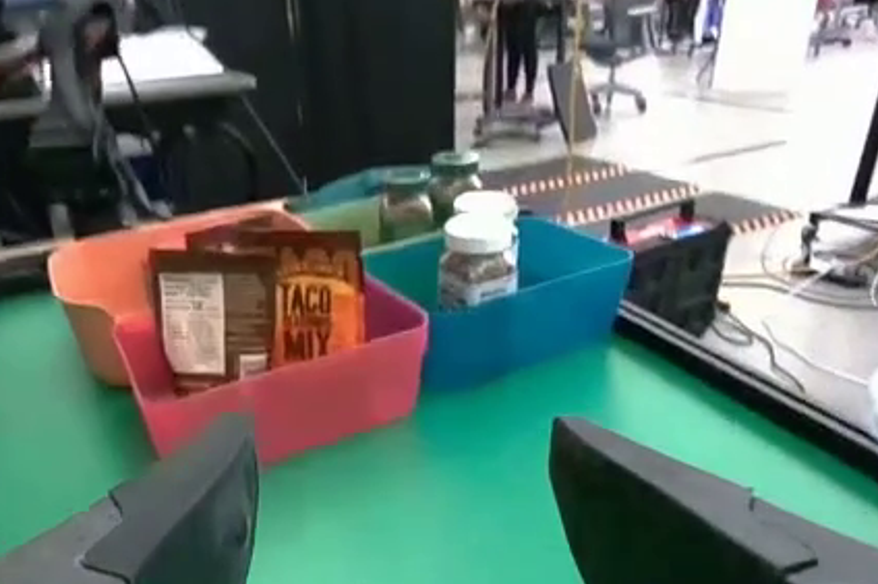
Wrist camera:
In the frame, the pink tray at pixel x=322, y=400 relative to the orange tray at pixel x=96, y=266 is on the right.
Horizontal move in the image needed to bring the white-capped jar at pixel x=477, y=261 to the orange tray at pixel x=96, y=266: left.
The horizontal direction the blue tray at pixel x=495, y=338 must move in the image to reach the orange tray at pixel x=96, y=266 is left.
